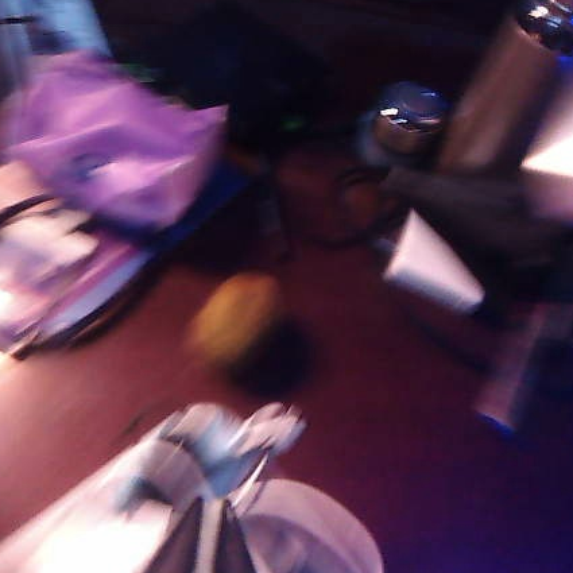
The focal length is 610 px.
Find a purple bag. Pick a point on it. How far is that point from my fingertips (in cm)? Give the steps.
Where the fingertips would meet: pixel (210, 508), depth ~ 9.5 cm
Purple bag: pixel (126, 154), depth ~ 45.2 cm
Ahead = object depth - fingertip depth = 45.2 - 9.5 = 35.7 cm
Right of the fingertips ~ -9.7 cm
Down from the fingertips ~ -11.8 cm
Distance = sqrt(ahead**2 + right**2 + down**2) = sqrt(35.7**2 + (-9.7)**2 + (-11.8)**2) = 38.8 cm
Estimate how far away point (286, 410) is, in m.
0.448
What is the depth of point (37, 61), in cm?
52.2
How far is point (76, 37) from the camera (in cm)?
57.9
